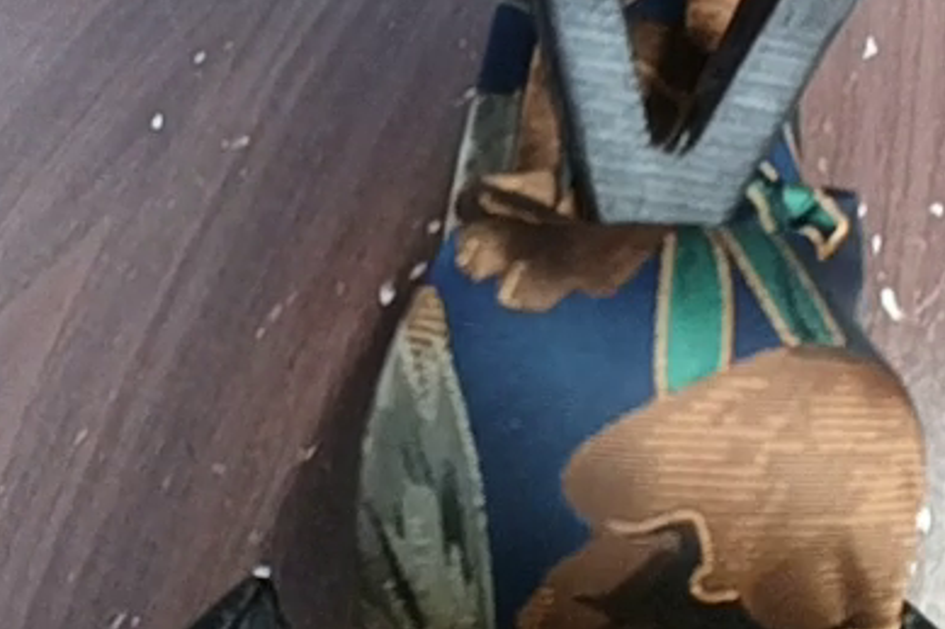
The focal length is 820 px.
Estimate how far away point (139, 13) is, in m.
0.203
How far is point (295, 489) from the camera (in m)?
0.124
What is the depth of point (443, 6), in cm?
19.3
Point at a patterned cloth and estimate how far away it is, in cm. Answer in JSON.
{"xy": [642, 474], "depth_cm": 7.7}
